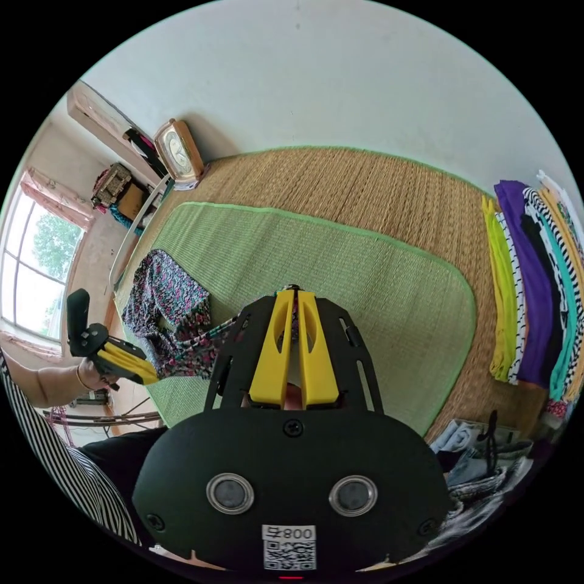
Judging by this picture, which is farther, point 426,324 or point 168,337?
point 168,337

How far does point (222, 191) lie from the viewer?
18.57 inches

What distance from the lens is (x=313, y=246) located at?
0.305 metres

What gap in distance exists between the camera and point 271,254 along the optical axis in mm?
335

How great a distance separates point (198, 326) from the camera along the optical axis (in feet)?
1.107

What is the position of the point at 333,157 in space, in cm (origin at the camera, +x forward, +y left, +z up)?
(34.3, -10.3, 35.4)

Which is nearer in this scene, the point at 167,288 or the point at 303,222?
the point at 303,222

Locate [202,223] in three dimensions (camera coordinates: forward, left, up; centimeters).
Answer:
(46.5, 28.4, 23.2)

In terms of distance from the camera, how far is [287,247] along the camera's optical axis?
1.064ft

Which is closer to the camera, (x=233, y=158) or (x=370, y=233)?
(x=370, y=233)

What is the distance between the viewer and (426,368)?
0.191 m

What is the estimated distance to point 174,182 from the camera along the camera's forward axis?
693 millimetres

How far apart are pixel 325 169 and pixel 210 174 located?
0.513 metres

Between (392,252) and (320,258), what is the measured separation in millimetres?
124

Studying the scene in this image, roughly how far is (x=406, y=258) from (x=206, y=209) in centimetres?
57.4

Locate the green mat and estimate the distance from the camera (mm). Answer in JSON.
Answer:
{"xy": [340, 274], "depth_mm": 273}

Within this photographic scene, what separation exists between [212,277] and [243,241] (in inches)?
4.43

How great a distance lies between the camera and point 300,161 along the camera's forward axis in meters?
0.378
